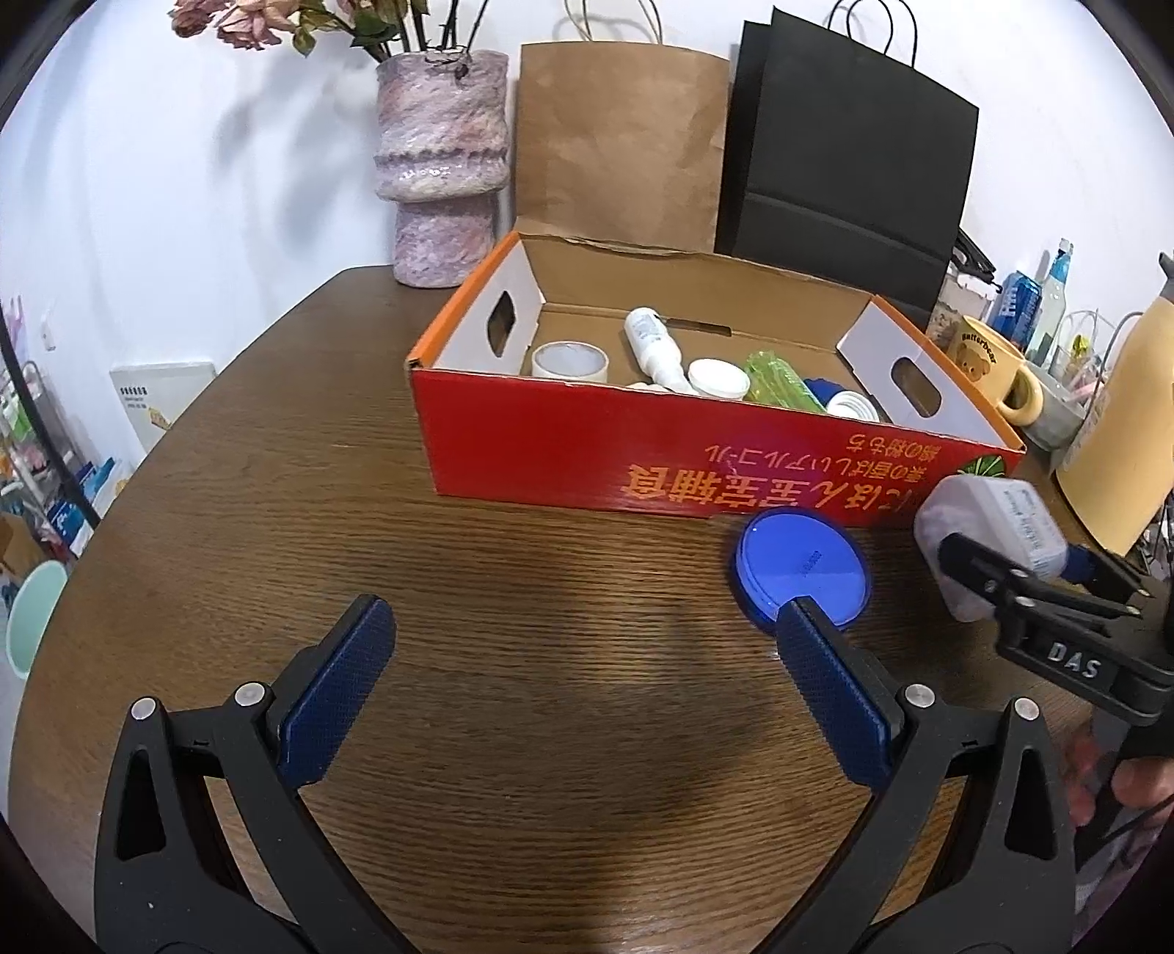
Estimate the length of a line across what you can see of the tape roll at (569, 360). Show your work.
Actual span ≈ 4.5 cm
Edge pixels: (531, 358), (608, 363)
Apparent span = √((608 - 531)² + (363 - 358)²) = 77 px
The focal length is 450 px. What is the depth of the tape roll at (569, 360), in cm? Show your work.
Distance = focal length · actual span / apparent span = 450 · 4.5 / 77 = 26.3 cm
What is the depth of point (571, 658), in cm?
15.3
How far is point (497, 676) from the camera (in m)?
0.145
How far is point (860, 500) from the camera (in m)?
0.193
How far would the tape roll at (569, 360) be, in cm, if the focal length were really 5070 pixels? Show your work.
Distance = focal length · actual span / apparent span = 5070 · 4.5 / 77 = 296.3 cm
